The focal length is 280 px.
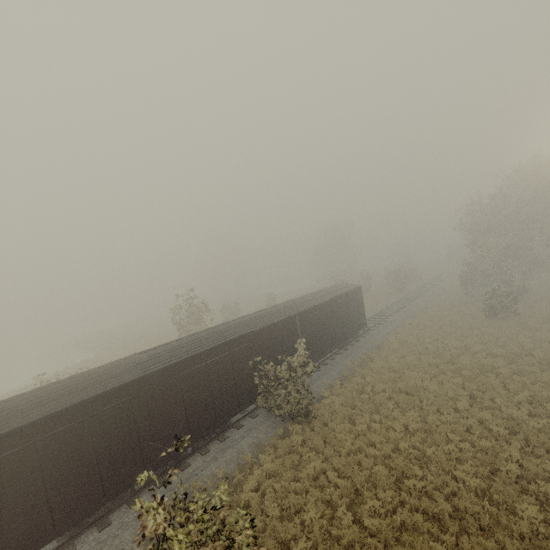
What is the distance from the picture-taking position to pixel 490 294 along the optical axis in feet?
83.7

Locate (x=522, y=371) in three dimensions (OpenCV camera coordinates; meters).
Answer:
(13.95, 5.44, 15.48)

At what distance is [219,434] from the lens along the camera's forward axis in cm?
1367

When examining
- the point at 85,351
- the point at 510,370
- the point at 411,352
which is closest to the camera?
the point at 510,370

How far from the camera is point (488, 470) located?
9.98m

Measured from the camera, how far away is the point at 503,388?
1523 cm

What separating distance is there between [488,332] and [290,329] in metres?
17.4

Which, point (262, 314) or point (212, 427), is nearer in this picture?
point (212, 427)

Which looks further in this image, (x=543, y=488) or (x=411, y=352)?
(x=411, y=352)

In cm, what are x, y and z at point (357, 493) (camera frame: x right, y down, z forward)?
(304, 810, 1018)

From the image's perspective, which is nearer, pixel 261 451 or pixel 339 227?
pixel 261 451

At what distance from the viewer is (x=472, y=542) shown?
26.3 ft

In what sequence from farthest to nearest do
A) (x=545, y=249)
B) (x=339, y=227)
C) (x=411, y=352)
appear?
(x=339, y=227) → (x=545, y=249) → (x=411, y=352)

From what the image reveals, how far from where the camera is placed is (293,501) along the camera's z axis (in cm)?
974

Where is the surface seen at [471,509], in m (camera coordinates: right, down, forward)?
(5.95, 7.09, 8.33)

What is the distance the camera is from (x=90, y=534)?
9398mm

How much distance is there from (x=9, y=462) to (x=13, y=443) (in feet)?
1.59

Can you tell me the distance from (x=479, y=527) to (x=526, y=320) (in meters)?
21.6

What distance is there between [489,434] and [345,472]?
21.8 feet
